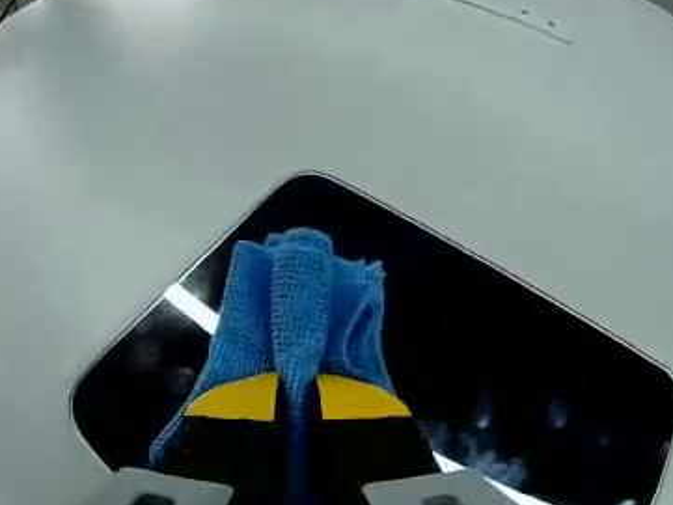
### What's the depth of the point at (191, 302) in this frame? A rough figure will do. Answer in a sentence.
The depth at the point at (191, 302) is 6 inches.

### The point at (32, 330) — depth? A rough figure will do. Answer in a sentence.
The camera is separated from the point at (32, 330) by 5 inches.

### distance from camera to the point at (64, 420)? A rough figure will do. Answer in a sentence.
The distance from the camera to the point at (64, 420) comes out to 5 inches.

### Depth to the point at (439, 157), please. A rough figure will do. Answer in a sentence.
In camera coordinates, the point at (439, 157) has a depth of 8 inches.

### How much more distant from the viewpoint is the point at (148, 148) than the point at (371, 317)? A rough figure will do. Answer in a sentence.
Relative to the camera, the point at (148, 148) is deeper than the point at (371, 317) by 3 inches.

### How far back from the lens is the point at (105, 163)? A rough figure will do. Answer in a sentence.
The picture puts the point at (105, 163) at a depth of 8 inches.

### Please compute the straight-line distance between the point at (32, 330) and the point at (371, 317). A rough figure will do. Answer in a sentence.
The real-world distance between the point at (32, 330) and the point at (371, 317) is approximately 6 inches.

